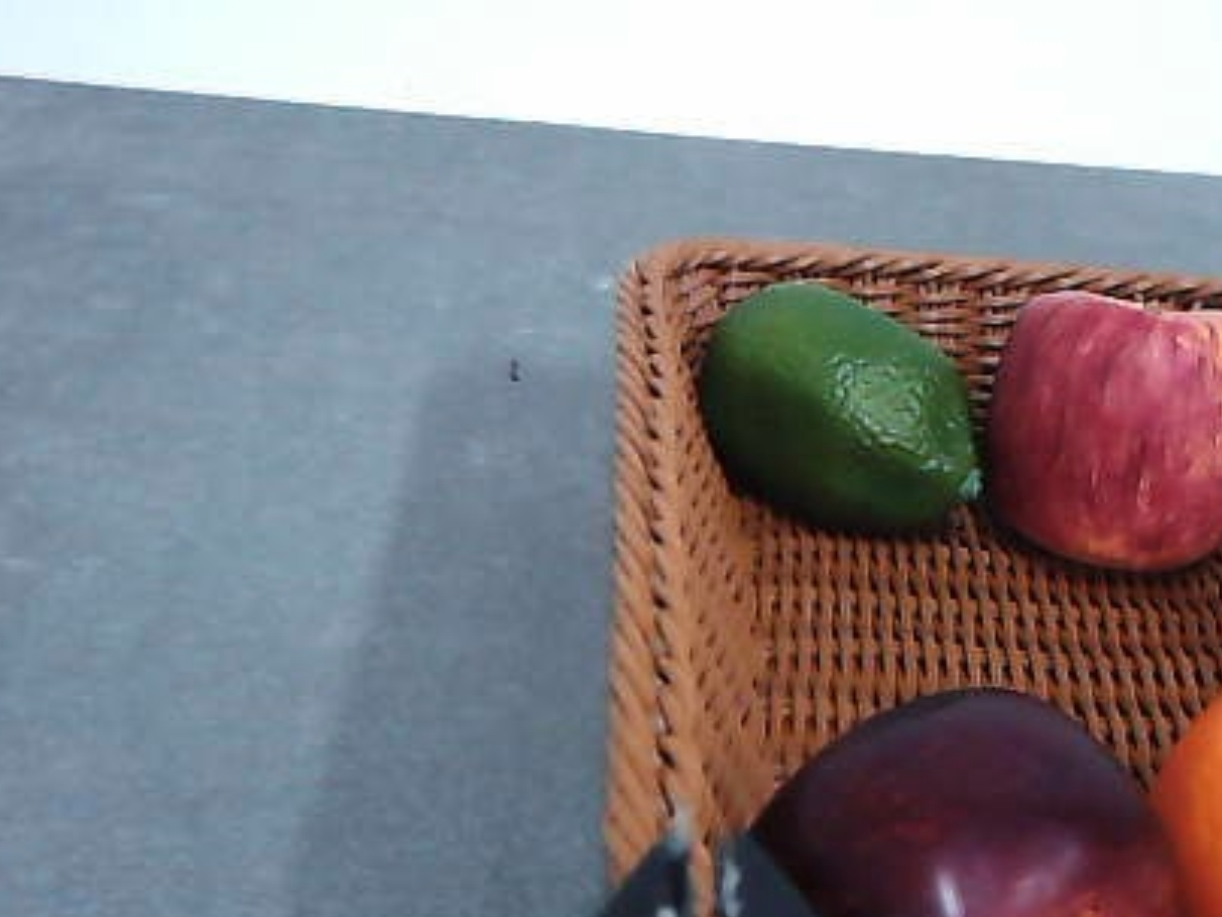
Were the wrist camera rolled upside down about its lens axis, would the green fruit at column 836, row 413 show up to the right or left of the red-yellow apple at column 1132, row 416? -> right
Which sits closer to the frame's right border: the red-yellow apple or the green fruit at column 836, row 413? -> the red-yellow apple
